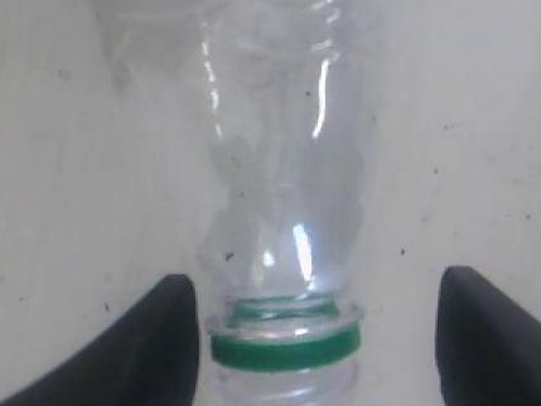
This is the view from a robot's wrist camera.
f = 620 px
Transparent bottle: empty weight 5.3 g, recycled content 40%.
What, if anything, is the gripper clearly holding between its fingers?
The gripper isn't clearly holding anything, as there is a visible gap on either side between its fingers and the bottle.
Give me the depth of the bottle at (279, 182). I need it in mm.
163
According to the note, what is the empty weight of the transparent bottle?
The transparent bottle's empty weight is 5.3 g.
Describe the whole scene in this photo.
A clear plastic bottle with a green band near its end is seen close up against a pale, speckled surface. Two dark, blurry gripper fingers reach in from the lower left and lower right. The picture is slightly soft, with bright reflections on the plastic.
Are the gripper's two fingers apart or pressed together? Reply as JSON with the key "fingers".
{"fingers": "apart"}
